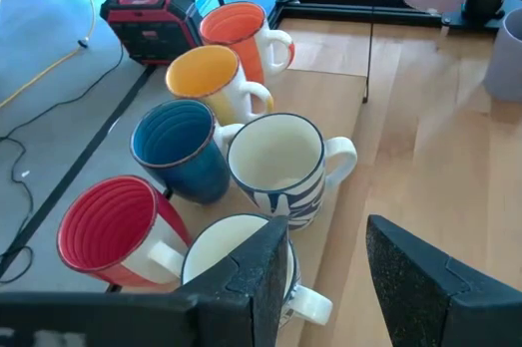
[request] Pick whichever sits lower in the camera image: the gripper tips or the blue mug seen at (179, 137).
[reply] The gripper tips are lower in the camera image.
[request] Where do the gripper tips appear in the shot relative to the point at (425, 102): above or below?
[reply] The gripper tips appear below the point at (425, 102) in the shot.
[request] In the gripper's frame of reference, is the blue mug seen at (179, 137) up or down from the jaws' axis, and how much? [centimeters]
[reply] Move 3.1 cm down.
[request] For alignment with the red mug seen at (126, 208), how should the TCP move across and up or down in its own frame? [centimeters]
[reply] It's 17.5 cm to the left and 8.5 cm down.
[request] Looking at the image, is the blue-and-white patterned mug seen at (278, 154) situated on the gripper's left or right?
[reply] Going by the photo, left.
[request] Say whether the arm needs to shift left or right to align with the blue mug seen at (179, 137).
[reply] Left, as far as I can tell.
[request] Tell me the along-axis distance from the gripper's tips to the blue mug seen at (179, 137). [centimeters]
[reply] Estimated 25.0 cm.
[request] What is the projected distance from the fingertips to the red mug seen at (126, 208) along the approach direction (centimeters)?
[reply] 18.1 cm more.
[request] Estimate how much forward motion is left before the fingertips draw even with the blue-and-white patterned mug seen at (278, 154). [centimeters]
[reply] 19.2 cm ahead.
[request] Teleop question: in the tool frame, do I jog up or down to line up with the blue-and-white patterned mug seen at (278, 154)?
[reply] Go down.
